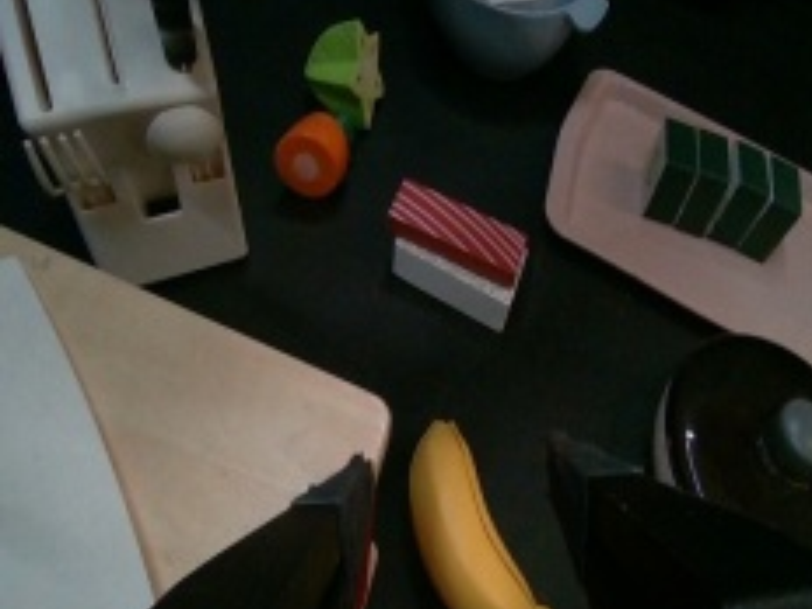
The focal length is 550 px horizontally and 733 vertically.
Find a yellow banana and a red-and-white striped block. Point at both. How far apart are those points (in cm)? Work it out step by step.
Yellow banana: at (481, 537), depth: about 24.0 cm
Red-and-white striped block: at (456, 243), depth: about 30.2 cm
Gap across the image: about 10.9 cm
Depth gap = 30.2 - 24.0 = 6.2 cm
Distance = sqrt(gap across the image^2 + depth gap^2) = sqrt(10.9^2 + 6.2^2) = 12.5 cm
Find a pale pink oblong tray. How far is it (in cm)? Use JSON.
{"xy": [803, 285], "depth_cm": 38.0}
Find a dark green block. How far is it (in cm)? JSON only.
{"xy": [726, 187], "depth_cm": 35.3}
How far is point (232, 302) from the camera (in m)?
0.306
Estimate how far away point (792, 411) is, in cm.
25.7
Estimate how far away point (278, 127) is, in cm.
36.5
